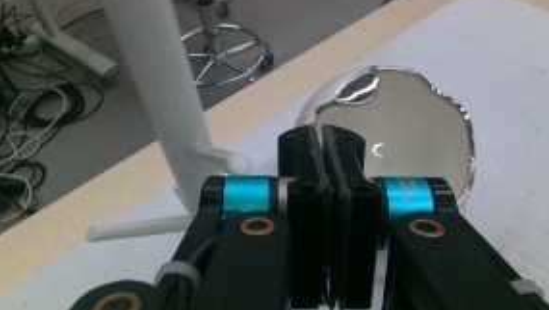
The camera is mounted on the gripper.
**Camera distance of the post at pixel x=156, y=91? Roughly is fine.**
15 centimetres, roughly.

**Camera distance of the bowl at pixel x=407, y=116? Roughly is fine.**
33 centimetres, roughly.

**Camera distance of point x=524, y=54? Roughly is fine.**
48 centimetres, roughly.

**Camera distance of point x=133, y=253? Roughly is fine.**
35 centimetres, roughly.

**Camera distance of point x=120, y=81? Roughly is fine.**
153 centimetres, roughly.

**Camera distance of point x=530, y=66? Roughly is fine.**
47 centimetres, roughly.

